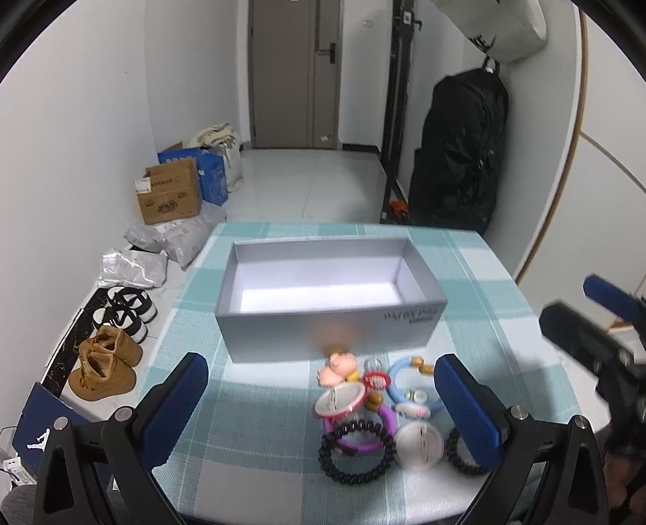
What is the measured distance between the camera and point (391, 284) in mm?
301

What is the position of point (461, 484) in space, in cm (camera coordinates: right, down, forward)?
(10.5, 16.1, 12.4)

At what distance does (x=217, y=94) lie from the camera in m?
1.62

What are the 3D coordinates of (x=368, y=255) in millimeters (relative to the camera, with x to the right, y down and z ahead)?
(48, -8, 278)

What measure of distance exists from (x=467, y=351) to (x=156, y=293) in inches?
38.63

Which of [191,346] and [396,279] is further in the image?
[396,279]

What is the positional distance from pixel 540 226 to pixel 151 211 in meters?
1.29

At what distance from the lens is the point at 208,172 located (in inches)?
46.27

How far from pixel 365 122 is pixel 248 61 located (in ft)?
4.08

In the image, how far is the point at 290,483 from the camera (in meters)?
0.13

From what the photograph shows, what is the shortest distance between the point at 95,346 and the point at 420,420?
82.1cm

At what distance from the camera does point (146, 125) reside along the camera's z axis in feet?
3.03

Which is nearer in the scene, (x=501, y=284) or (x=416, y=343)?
(x=416, y=343)

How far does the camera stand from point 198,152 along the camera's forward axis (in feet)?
3.57

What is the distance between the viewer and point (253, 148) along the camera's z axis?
2.44m

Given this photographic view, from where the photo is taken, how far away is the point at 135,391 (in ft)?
1.79

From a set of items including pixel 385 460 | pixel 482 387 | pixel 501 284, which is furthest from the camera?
pixel 501 284

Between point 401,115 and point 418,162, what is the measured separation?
42.9 centimetres

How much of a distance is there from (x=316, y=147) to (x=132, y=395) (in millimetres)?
2444

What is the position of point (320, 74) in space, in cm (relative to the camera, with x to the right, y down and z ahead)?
(-1.6, -170.6, 195.6)

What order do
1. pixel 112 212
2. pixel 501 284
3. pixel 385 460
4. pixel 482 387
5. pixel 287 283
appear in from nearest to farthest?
pixel 482 387, pixel 385 460, pixel 287 283, pixel 501 284, pixel 112 212

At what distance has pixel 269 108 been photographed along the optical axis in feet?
7.13

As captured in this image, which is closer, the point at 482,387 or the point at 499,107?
the point at 482,387
